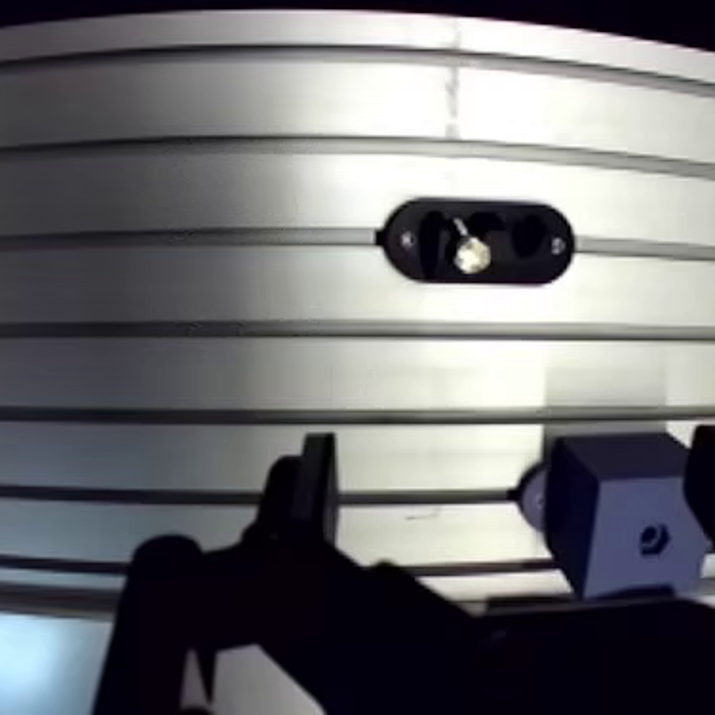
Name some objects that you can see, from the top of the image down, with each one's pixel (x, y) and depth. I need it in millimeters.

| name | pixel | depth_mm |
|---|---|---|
| black oval fixture | [428, 240] | 375 |
| brass metal bolt | [472, 255] | 340 |
| gray cube block | [618, 518] | 361 |

